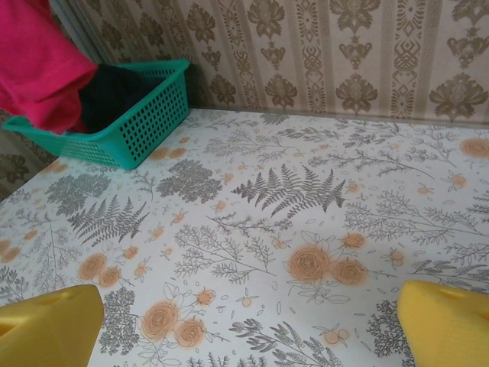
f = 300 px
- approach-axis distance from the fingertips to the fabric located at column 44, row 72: 31cm.
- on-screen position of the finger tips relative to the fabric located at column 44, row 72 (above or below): Below.
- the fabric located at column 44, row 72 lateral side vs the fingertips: Left.
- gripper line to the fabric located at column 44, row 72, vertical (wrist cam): 4cm up.
